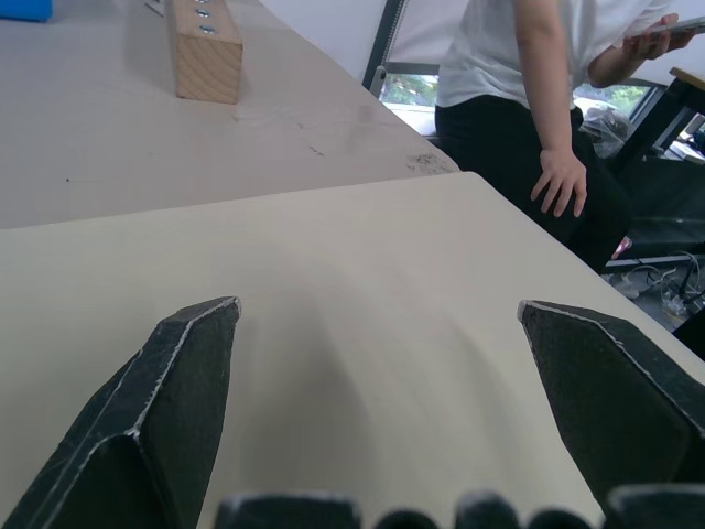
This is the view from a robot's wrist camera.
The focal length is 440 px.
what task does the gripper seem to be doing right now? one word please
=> nothing
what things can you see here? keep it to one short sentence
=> a pale tabletop, dark gripper fingers, a wooden block, a bit of something blue, some cables and a person holding a device.
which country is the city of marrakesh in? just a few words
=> it's in morocco
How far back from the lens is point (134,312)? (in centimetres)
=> 12.0
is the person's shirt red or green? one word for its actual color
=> white
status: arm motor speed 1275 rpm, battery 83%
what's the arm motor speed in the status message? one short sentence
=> the arm motor speed is 1275 rpm.
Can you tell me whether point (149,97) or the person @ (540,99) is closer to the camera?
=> point (149,97)
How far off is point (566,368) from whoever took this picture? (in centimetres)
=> 8.3
